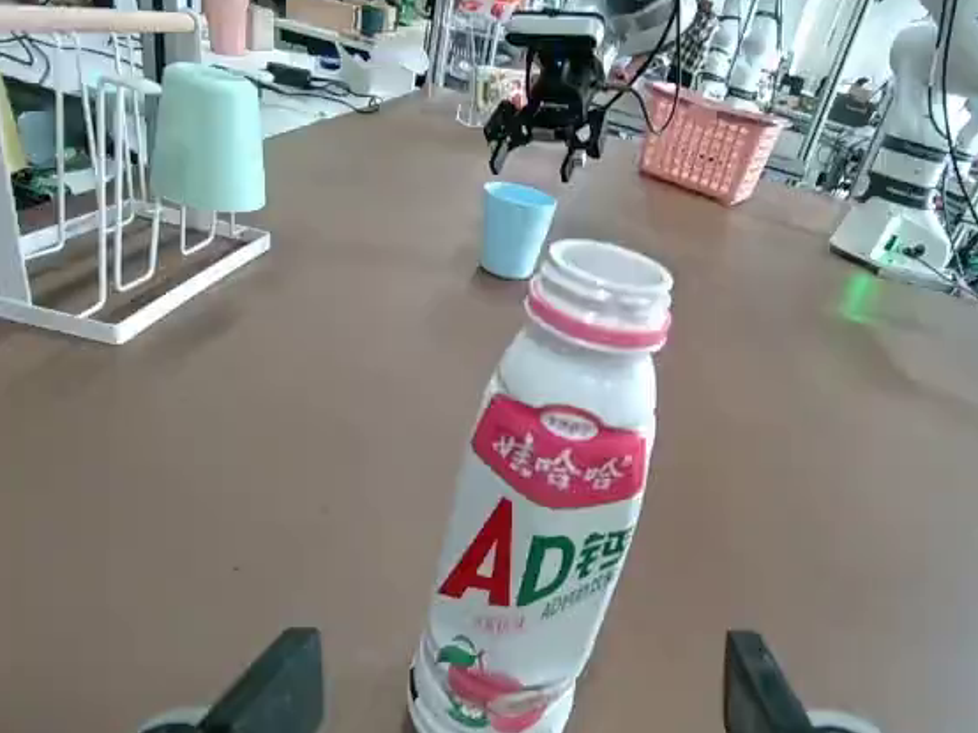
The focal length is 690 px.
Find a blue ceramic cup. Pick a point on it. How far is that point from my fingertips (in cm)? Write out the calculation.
Where the fingertips would meet: at (528, 640), depth ≈ 15.6 cm
Blue ceramic cup: at (516, 209), depth ≈ 67.4 cm
Ahead = object depth − fingertip depth = 67.4 − 15.6 = 51.8 cm
Right of the fingertips ≈ -3.9 cm
Down from the fingertips ≈ -25.6 cm
Distance = √(ahead² + right² + down²) = √(51.8² + (-3.9)² + (-25.6)²) = 57.9 cm
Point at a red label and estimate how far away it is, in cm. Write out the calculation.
Position in the image: (555, 453)
Edges: (475, 436), (643, 478)
Size in the image = √((643 − 475)² + (478 − 436)²) = 173 px
Real size ≈ 5.1 cm
Depth = focal length × real size ÷ size in the image = 690 × 5.1 ÷ 173 = 20.3 cm
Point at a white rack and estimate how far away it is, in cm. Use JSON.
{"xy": [124, 90], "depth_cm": 52.1}
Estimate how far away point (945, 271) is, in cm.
122.3
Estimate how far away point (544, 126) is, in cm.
79.9
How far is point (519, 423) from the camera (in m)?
0.192
